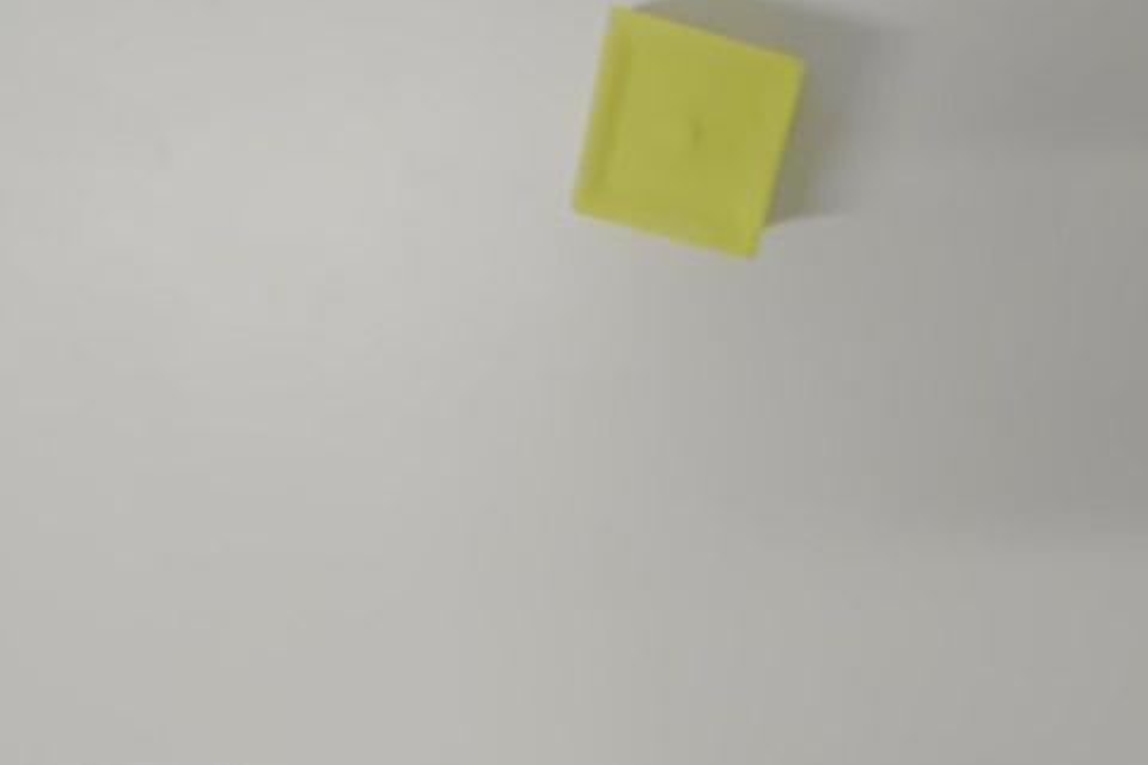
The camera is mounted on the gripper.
[INFO] the yellow cube near (694, 106) aperture needed: 5 centimetres
[INFO] estimated depth of the yellow cube near (694, 106): 33 centimetres
